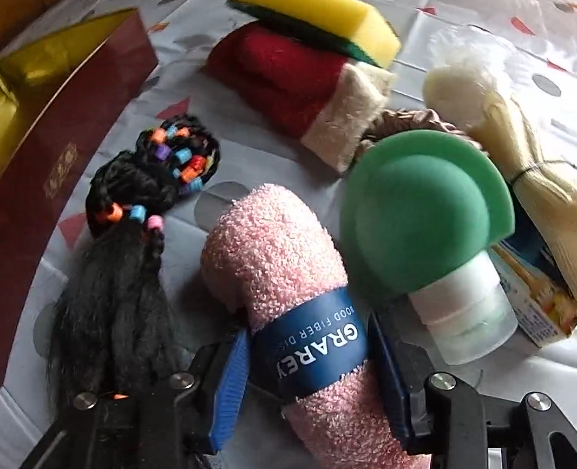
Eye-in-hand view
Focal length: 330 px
- What's the distance to the spot at <435, 171> from the camera position? Use centimetres. Round it. Digits only.
= 11
- For the spot at <106, 225> and the spot at <259, 90>, which is farther from the camera?
= spot at <259, 90>
- What's the camera depth reading for the spot at <403, 89>? Use centimetres. Round it. Digits only.
= 19
- For this image, determine the depth of the spot at <389, 131>. Use centimetres. Round it. Digits only.
= 15
- Straight-line distance, the spot at <262, 103> to the spot at <435, 171>? Use centimetres. Round it. Digits only.
= 11
- How far apart are the spot at <403, 89> and the spot at <106, 225> in real space, point to point? Use centimetres. Round it. Digits only.
= 19
